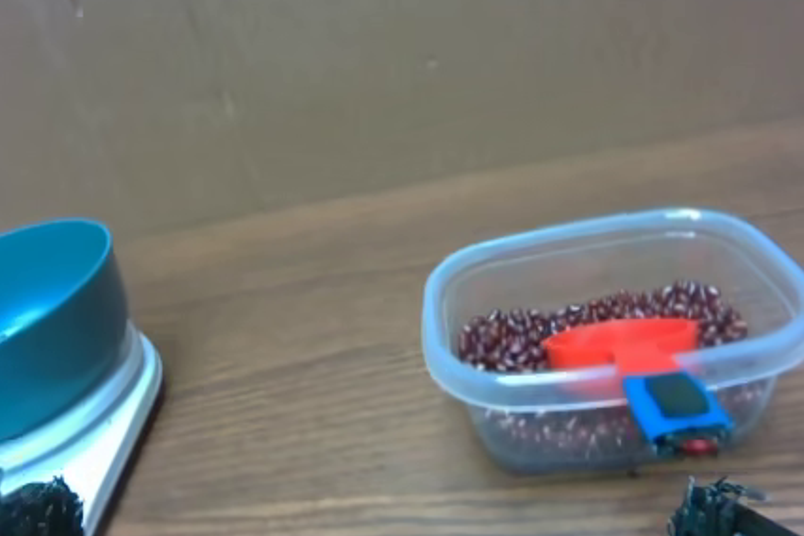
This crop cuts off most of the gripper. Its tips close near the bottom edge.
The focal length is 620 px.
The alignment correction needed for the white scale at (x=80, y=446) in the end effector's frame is 16.7 cm to the left and 14.5 cm down.
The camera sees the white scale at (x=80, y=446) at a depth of 33.7 cm.
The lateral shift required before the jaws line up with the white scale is 16.7 cm to the left.
